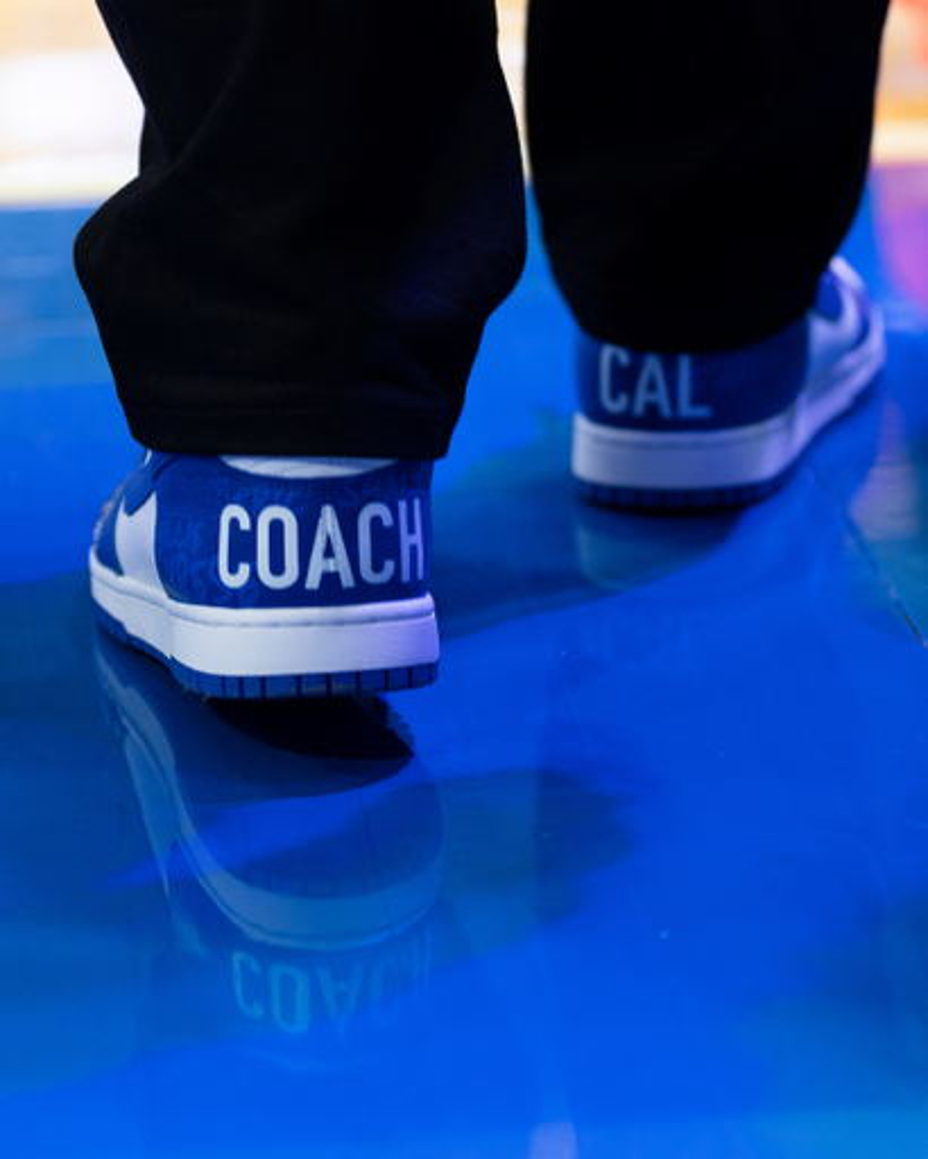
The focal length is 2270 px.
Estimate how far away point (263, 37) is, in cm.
79.9
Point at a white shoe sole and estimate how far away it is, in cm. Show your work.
Pixel: (272, 639)
Edge pixels: (105, 621), (435, 657)
Apparent size = √((435 - 105)² + (657 - 621)²) = 332 px
Real size ≈ 12.4 cm
Distance from the camera = focal length · real size / apparent size = 2270 · 12.4 / 332 = 84.8 cm
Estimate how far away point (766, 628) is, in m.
0.969
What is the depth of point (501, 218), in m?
0.861
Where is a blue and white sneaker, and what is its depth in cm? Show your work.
Pixel: (272, 573)
Edge pixels: (91, 551), (426, 591)
Apparent size = √((426 - 91)² + (591 - 551)²) = 337 px
Real size ≈ 12.6 cm
Distance from the camera = focal length · real size / apparent size = 2270 · 12.6 / 337 = 84.9 cm
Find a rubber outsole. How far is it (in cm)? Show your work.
Pixel: (279, 682)
Edge pixels: (102, 628), (433, 682)
Apparent size = √((433 - 102)² + (682 - 628)²) = 335 px
Real size ≈ 12.5 cm
Distance from the camera = focal length · real size / apparent size = 2270 · 12.5 / 335 = 84.7 cm
